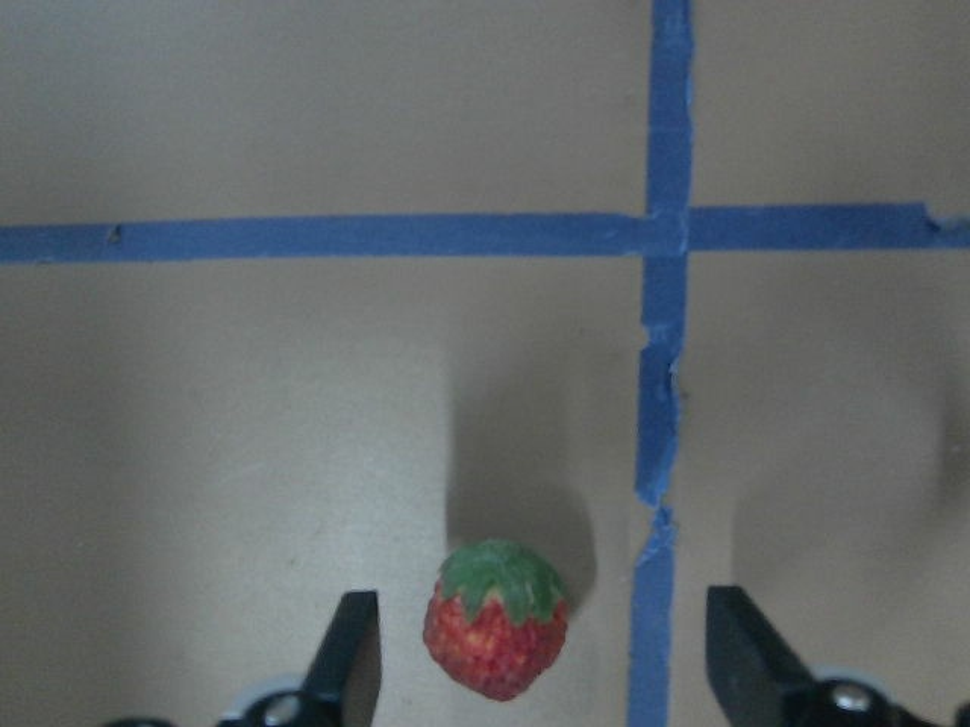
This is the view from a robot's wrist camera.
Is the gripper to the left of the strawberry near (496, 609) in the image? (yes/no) No
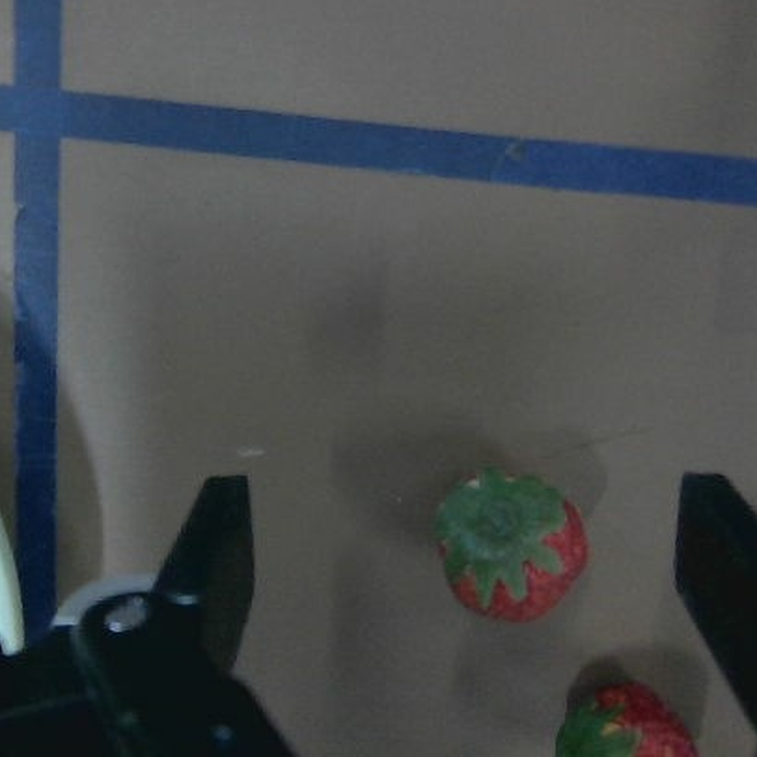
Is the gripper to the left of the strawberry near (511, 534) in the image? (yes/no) Yes
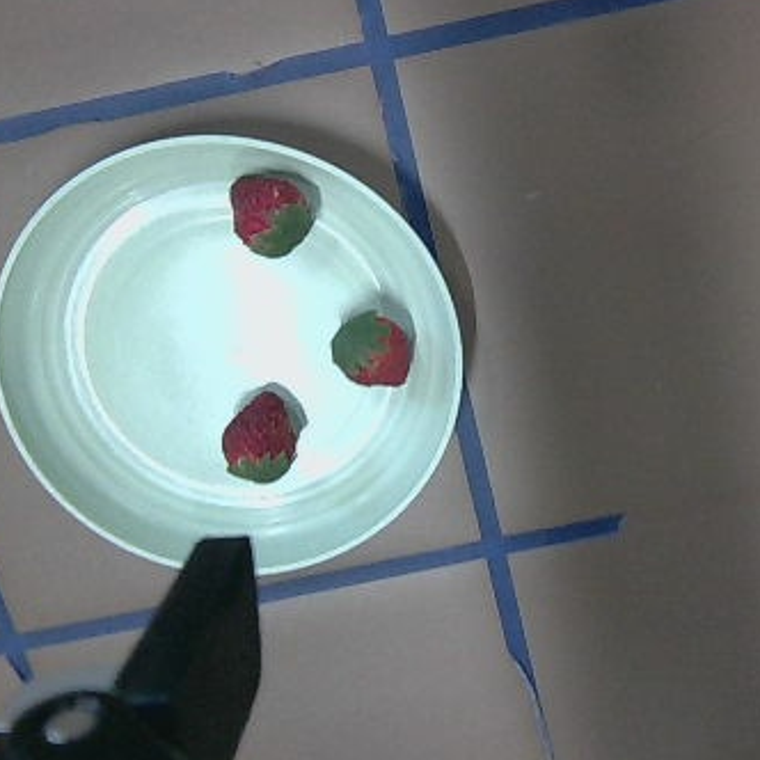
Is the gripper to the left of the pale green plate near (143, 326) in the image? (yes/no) No
